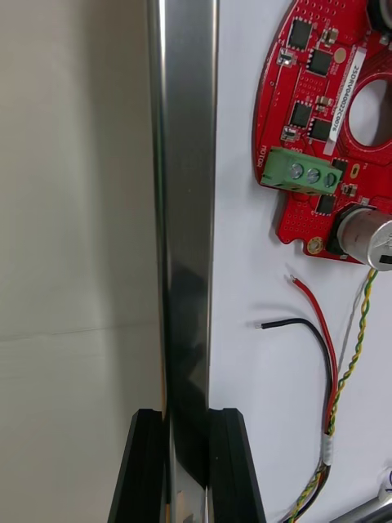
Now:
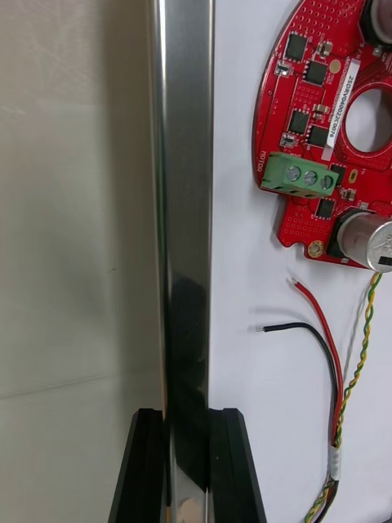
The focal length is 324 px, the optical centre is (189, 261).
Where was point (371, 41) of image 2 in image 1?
moved
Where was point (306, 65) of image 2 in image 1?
moved
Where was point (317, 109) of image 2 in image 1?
moved
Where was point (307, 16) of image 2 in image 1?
moved
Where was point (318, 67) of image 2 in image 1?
moved
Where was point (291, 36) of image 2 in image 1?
moved
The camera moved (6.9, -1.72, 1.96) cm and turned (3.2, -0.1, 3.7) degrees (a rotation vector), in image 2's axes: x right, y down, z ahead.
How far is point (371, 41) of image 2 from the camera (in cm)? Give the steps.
Match in image 1: it moved, so can't triangulate
Depth by eye ≈ 10.9 cm
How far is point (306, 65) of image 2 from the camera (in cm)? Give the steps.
Match in image 1: it moved, so can't triangulate
Depth by eye ≈ 11.0 cm
